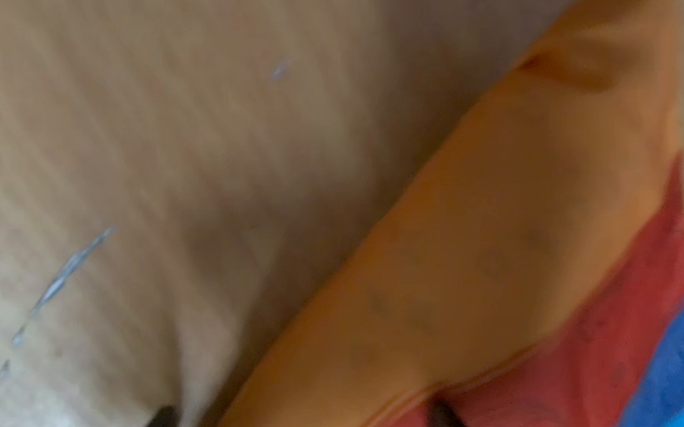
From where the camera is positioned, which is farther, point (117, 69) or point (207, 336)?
point (207, 336)

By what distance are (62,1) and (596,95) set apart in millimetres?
116

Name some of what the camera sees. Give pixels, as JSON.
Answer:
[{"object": "orange sleeve cuff", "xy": [522, 200]}]

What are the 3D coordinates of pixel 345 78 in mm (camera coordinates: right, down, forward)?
(0, -31, 100)

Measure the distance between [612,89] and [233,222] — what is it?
0.09 meters

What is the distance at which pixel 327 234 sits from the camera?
10.6 cm

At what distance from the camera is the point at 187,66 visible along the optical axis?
3.32 inches

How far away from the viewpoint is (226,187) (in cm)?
9.3

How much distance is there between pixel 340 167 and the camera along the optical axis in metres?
0.10

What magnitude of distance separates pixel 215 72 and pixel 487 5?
0.07m

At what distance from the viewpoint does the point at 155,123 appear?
0.08 metres

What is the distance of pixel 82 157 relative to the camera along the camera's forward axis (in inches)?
3.12

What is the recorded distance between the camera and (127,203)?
0.279 feet

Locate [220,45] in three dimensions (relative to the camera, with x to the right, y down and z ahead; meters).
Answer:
(-0.027, -0.034, 0.086)

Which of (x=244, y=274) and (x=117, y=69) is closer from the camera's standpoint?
(x=117, y=69)

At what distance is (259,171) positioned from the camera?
0.10 m

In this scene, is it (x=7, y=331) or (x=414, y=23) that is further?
(x=414, y=23)

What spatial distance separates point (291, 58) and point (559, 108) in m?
0.06
